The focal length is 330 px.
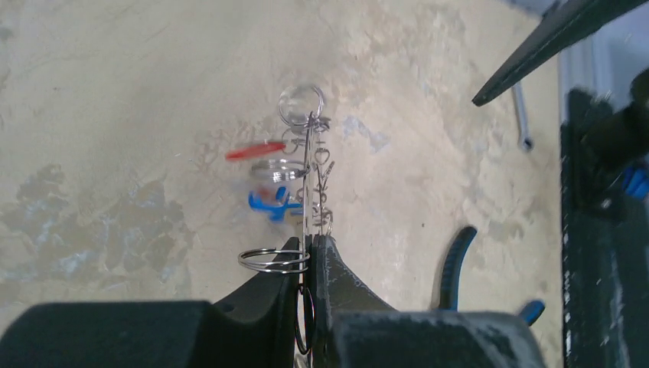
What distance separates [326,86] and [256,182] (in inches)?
5.78

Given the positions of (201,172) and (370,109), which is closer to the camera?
(201,172)

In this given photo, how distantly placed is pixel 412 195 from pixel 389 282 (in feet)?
0.322

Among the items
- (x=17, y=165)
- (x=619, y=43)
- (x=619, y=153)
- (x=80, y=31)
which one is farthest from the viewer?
(x=619, y=43)

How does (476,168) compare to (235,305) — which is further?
(476,168)

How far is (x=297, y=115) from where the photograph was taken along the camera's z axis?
0.360 m

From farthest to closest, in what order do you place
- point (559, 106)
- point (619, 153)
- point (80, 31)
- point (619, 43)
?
point (619, 43)
point (559, 106)
point (619, 153)
point (80, 31)

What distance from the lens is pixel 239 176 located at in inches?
12.55

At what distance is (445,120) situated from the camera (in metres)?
0.411

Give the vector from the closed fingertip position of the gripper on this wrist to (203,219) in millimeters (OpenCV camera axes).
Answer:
(-106, 5, 148)

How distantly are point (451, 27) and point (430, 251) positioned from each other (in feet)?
1.119

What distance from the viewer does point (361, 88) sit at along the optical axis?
396mm

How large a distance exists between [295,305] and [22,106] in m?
0.352

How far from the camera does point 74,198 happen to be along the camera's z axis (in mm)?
276

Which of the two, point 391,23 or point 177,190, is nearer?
point 177,190

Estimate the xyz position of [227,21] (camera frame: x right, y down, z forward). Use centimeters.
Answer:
(-12.0, -19.4, 38.5)

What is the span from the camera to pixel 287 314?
0.074 metres

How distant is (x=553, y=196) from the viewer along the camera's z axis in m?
0.410

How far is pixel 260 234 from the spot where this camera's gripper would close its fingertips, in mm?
166

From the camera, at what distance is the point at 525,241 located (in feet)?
1.225

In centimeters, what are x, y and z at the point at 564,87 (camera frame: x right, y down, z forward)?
(35.6, -15.0, 49.3)

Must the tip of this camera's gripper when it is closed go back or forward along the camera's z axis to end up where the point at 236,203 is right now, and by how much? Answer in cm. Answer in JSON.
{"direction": "forward", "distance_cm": 16.0}

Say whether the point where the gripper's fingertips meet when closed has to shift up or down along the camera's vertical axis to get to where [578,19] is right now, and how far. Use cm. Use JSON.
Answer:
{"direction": "up", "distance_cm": 8.9}

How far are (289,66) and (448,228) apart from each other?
0.256 metres

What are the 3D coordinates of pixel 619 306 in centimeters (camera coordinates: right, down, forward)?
(32.4, 13.3, 36.4)

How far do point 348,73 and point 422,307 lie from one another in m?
0.276

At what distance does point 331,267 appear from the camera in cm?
10.4
